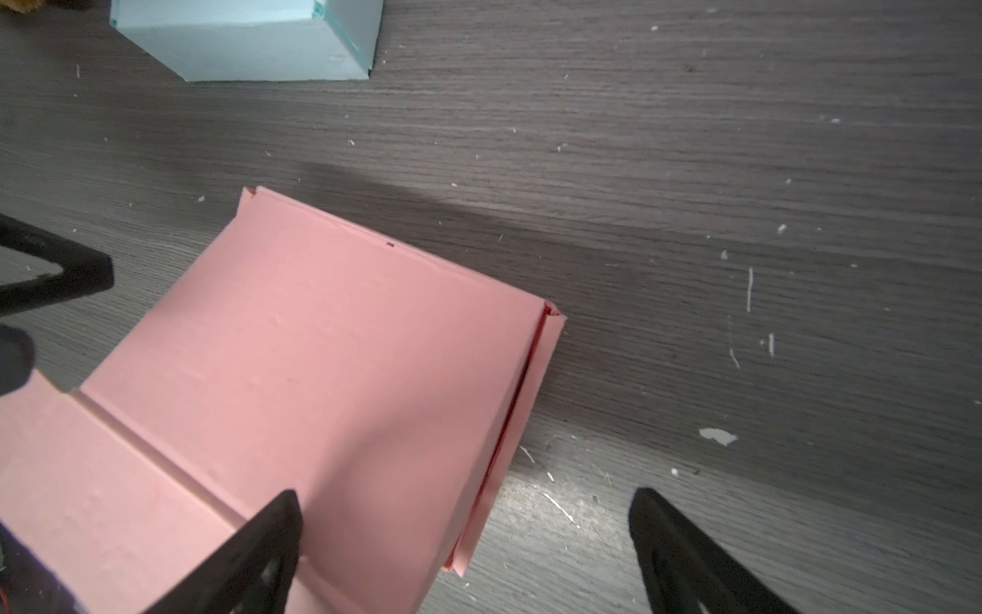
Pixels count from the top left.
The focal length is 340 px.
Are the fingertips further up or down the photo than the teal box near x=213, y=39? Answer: Down.
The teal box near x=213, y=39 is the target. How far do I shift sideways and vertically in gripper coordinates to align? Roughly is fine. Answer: 14 cm to the left, 13 cm up.
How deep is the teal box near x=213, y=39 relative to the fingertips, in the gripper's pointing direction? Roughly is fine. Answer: 17 cm.
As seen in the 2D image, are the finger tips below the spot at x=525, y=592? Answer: No.
